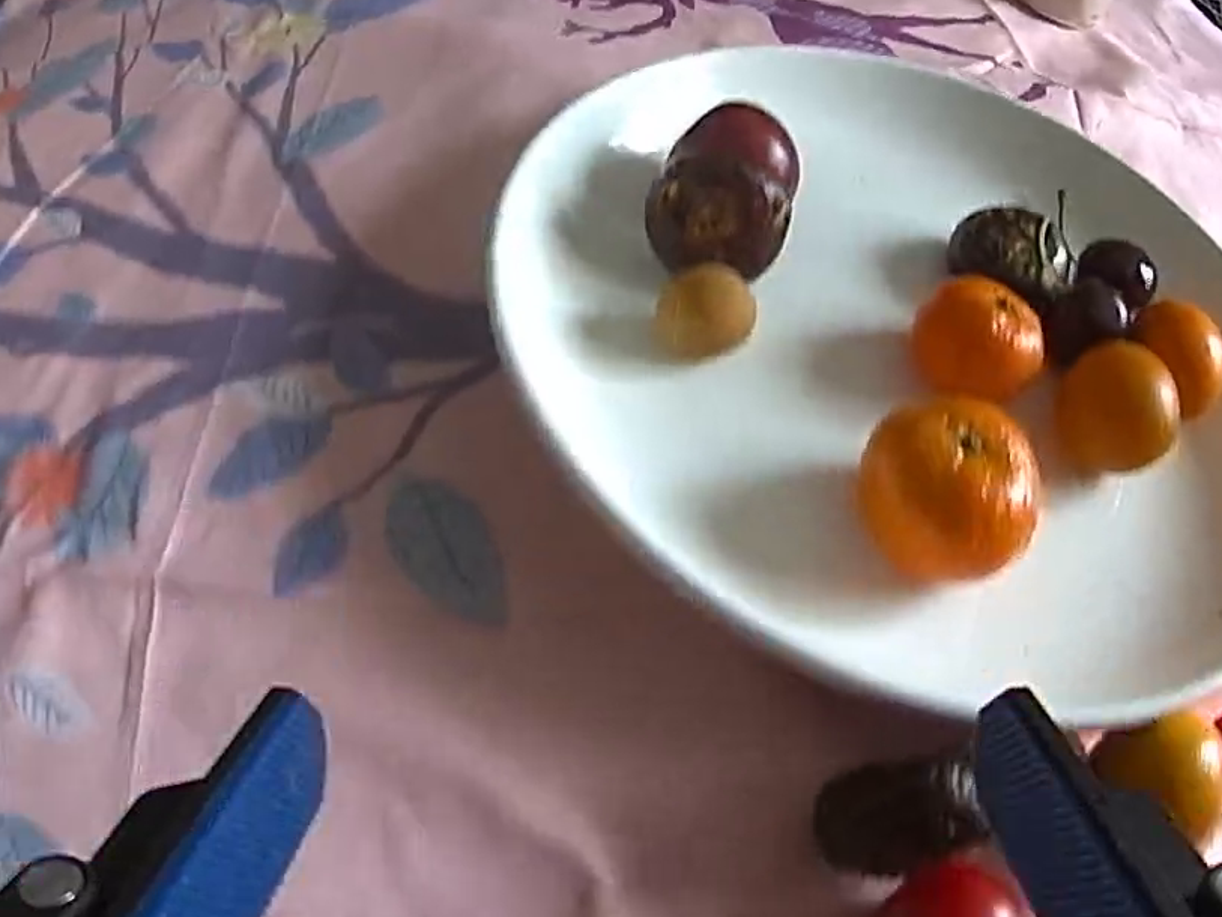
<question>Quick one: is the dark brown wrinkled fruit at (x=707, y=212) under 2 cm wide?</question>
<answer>No</answer>
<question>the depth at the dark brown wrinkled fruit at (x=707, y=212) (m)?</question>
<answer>Roughly 0.245 m</answer>
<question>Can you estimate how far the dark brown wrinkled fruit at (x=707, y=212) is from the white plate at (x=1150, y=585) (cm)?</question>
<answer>Roughly 15.9 cm</answer>
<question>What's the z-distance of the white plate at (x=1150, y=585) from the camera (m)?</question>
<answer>Roughly 0.222 m</answer>
